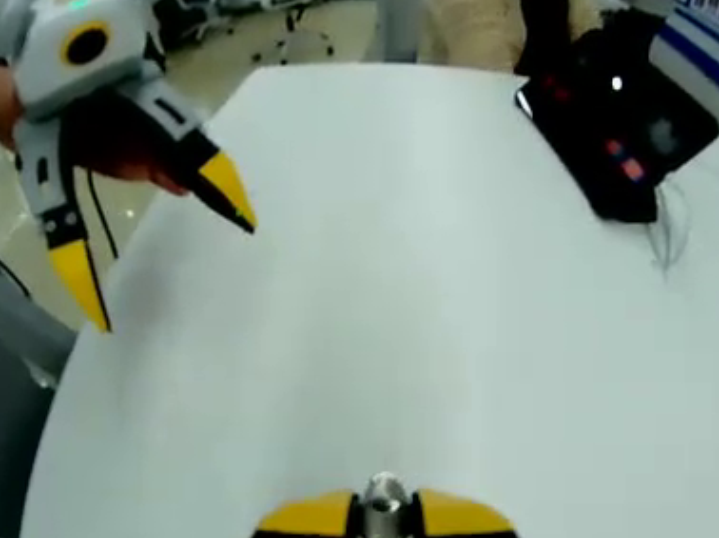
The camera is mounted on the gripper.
When you look at this picture and think about how far things are from the camera, which would you say is nearer, pixel (345, 339) or the person @ (505, 6)?
pixel (345, 339)

So how far away from us is pixel (276, 147) in this picture? Measure in cm.
38.7 cm

Is pixel (217, 329) more in the foreground than pixel (516, 415)? True or false?
false

Give me the range from the camera to pixel (457, 443). Measure in cm.
19.9 cm

Depth estimate for pixel (172, 320), please. Measure in cm.
26.2 cm

Guess how far pixel (423, 350) is from the lens. Measure in cm.
23.8 cm

